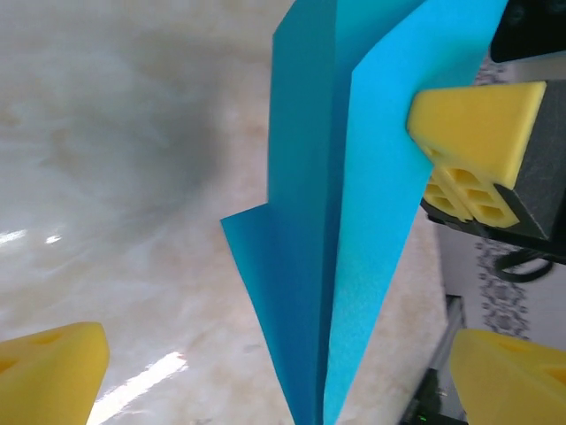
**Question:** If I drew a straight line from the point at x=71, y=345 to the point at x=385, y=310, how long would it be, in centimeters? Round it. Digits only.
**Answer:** 37

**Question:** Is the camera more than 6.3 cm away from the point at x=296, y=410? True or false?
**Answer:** true

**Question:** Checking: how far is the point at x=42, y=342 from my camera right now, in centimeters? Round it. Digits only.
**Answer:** 8

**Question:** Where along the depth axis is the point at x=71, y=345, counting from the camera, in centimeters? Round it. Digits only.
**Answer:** 8

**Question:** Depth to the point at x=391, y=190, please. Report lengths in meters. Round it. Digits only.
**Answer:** 0.10

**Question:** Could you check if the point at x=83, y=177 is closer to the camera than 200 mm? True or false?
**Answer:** true

